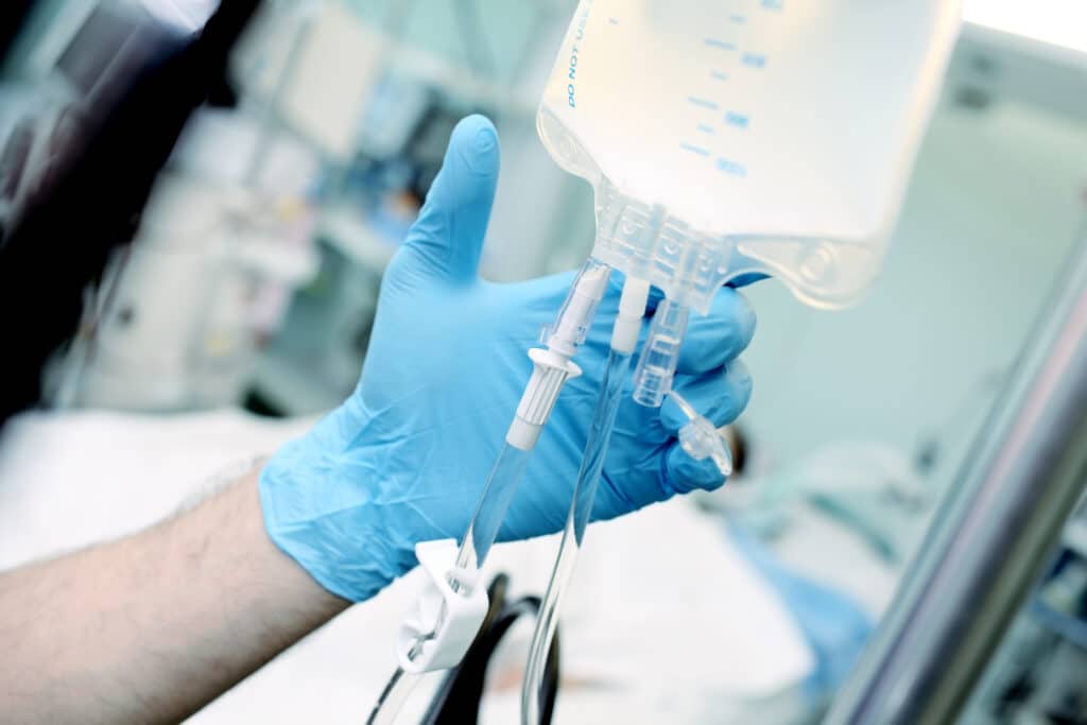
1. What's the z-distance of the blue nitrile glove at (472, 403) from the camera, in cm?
about 35.6 cm
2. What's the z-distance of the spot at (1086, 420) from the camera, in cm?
about 29.6 cm
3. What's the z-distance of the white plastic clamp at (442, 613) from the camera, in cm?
about 31.3 cm
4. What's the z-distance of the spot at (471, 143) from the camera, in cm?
about 34.2 cm
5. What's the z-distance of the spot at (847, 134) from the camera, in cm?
about 26.7 cm
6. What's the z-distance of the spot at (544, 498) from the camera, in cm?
about 34.3 cm
